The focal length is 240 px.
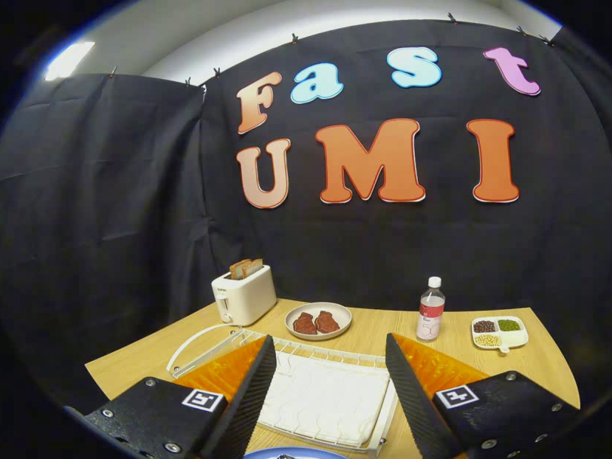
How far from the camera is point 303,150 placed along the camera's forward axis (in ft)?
2.753

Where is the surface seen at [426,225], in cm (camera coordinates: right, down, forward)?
(36.1, -1.7, 66.6)

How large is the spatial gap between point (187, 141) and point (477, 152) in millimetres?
1198

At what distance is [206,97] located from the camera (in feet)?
3.418

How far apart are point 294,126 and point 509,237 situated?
86.1 cm

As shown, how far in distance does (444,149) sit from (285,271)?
780mm

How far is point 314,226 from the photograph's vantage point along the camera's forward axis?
86.6 cm

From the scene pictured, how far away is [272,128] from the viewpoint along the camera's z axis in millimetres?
891

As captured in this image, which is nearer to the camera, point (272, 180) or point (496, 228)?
point (496, 228)

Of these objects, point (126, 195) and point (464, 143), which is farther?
point (126, 195)

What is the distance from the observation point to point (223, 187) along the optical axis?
3.456ft

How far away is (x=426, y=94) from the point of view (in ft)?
1.917

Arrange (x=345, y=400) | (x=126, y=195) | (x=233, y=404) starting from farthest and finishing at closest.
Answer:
1. (x=126, y=195)
2. (x=345, y=400)
3. (x=233, y=404)

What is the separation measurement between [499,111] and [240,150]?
101.8cm

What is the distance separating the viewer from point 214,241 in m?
1.108

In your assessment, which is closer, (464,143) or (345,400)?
(345,400)

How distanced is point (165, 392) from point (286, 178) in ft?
2.895

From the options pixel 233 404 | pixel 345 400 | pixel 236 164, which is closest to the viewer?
pixel 233 404

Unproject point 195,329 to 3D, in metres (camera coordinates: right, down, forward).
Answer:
(-0.363, 0.357, 0.654)

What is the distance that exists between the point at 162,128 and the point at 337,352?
47.51 inches

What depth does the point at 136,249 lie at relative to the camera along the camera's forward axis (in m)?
0.833

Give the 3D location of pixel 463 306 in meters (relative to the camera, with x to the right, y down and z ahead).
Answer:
(0.506, 0.285, 0.627)

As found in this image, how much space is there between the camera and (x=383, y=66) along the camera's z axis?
2.059ft
